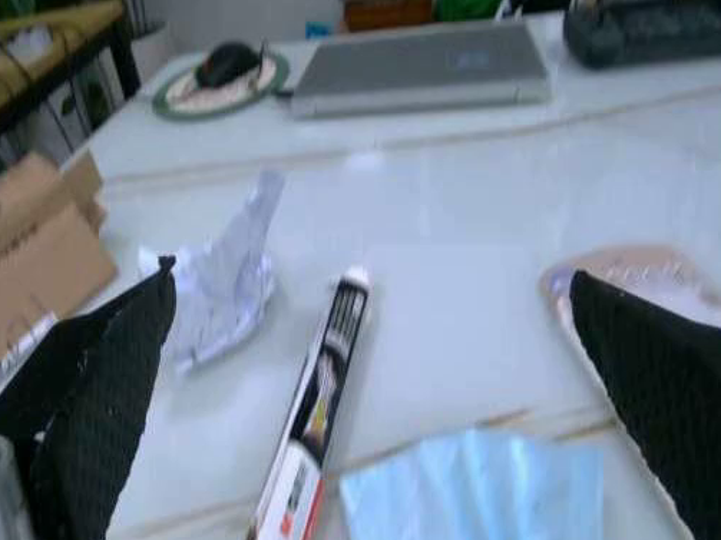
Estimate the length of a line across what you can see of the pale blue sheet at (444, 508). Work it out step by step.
Physical span ≈ 13.2 cm
Opposite edges: (343, 510), (604, 505)
Span in the image = √((604 − 343)² + (510 − 505)²) = 261 px
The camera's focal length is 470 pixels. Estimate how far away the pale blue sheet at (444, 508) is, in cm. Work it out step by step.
Depth = focal length × physical span / span in the image = 470 × 13.2 / 261 = 23.8 cm
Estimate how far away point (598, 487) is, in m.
0.237
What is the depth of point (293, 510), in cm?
23.6
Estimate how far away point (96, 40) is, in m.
1.395
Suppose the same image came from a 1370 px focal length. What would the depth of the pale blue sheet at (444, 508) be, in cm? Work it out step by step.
Depth = focal length × physical span / span in the image = 1370 × 13.2 / 261 = 69.3 cm
